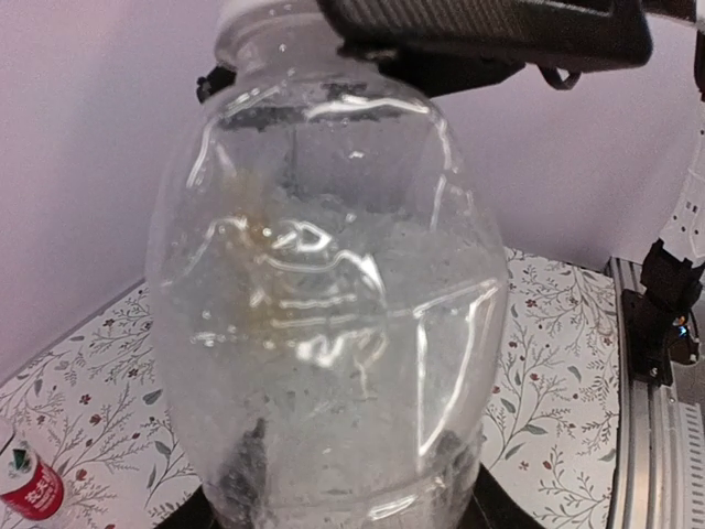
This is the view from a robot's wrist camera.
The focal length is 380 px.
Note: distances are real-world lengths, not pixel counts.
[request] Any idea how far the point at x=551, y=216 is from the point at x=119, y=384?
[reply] ~0.738 metres
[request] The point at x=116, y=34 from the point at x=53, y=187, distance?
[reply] ~0.245 metres
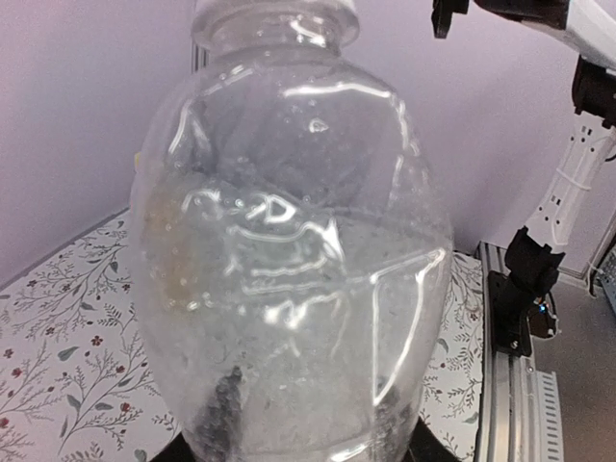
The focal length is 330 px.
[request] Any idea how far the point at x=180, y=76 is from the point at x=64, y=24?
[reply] ~0.330 metres
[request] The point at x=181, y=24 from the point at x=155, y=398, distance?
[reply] ~0.738 metres
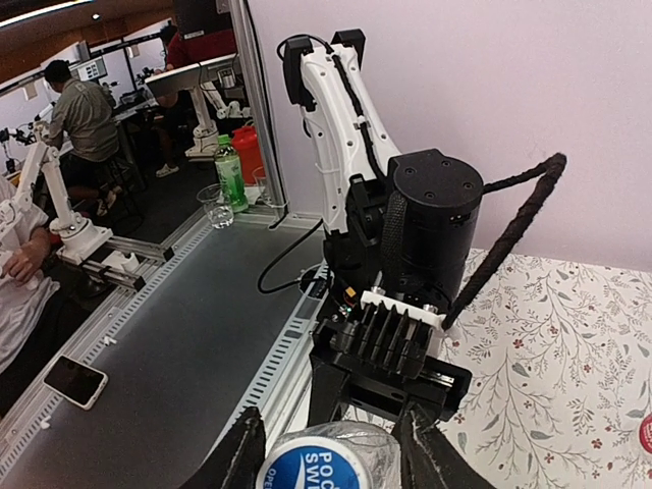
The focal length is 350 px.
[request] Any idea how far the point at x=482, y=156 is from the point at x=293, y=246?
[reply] ~0.437 metres
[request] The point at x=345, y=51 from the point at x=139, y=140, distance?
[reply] ~3.702 metres
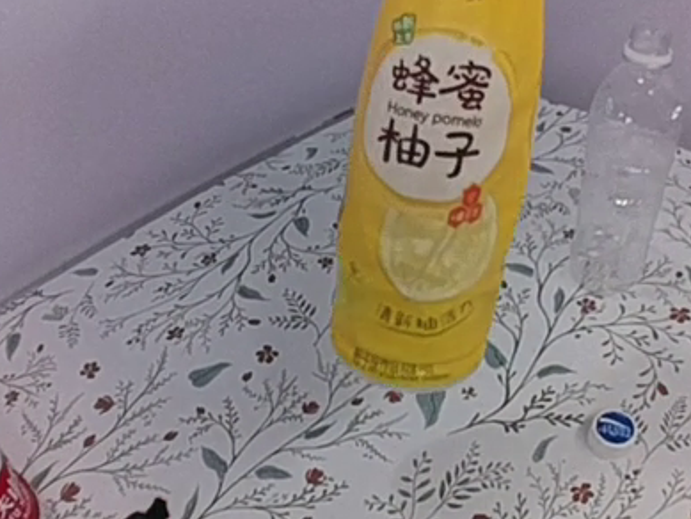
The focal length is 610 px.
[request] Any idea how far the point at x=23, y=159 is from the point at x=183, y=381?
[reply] ~0.261 metres
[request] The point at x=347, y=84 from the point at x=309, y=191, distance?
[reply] ~0.217 metres
